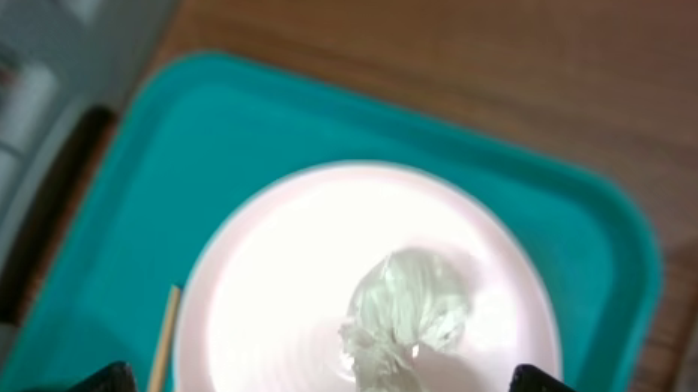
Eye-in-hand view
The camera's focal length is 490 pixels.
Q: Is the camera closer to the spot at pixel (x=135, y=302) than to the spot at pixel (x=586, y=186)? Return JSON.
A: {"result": false}
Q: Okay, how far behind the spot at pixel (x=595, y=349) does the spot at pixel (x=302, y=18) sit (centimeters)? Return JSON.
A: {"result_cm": 8.4}
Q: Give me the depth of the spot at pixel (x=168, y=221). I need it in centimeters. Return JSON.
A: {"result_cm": 29.2}
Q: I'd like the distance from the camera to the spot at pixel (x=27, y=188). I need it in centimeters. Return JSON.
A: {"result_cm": 27.9}
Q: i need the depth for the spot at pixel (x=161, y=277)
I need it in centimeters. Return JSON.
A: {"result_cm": 28.4}
